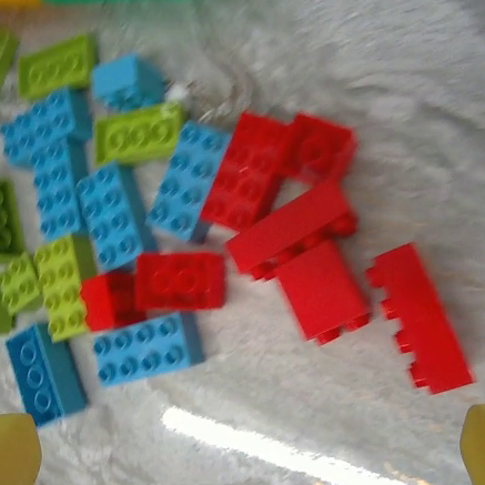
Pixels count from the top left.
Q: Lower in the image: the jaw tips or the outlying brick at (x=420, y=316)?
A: The jaw tips are lower in the image.
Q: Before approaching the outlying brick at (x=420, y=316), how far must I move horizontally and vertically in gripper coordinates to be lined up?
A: You'd move 74 mm right and 26 mm down.
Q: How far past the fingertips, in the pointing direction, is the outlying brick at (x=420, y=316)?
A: Close to 89 mm.
